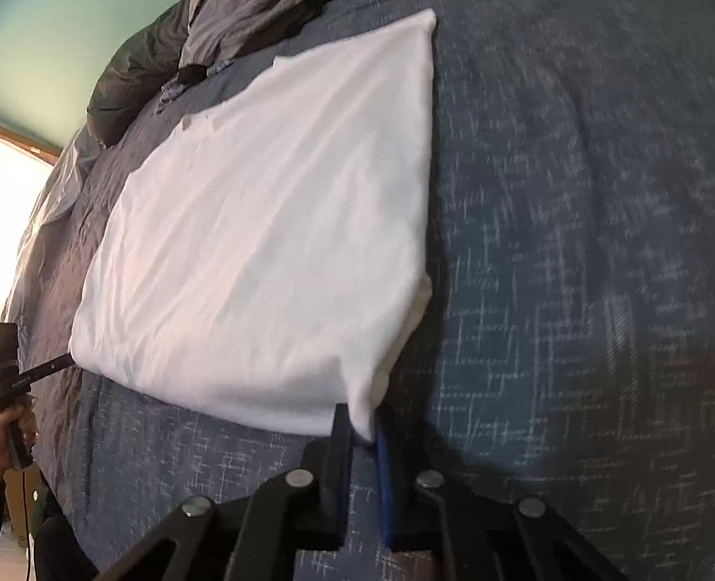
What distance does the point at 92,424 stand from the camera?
0.843 ft

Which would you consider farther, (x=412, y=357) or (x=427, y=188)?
(x=427, y=188)

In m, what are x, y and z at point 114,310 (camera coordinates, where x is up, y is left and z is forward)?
(-0.013, 0.255, 0.278)

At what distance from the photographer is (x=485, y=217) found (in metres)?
0.13

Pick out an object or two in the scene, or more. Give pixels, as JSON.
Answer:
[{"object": "teal wall", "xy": [66, 26]}]

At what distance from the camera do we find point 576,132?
0.12 m

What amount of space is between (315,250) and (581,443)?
0.14 meters

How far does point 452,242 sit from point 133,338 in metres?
0.25

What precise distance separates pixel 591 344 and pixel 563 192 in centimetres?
6.6

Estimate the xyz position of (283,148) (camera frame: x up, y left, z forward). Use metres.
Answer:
(0.101, 0.052, 0.213)

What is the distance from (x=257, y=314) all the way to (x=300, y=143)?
0.12 metres

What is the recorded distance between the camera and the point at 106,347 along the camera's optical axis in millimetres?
255

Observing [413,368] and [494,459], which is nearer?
[494,459]

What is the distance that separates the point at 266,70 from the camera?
30.4 centimetres

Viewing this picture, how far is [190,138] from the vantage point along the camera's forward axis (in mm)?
334

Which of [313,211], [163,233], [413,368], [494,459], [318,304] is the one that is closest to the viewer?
[494,459]

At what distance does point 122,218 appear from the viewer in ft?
1.19

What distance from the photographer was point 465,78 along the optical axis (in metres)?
0.17
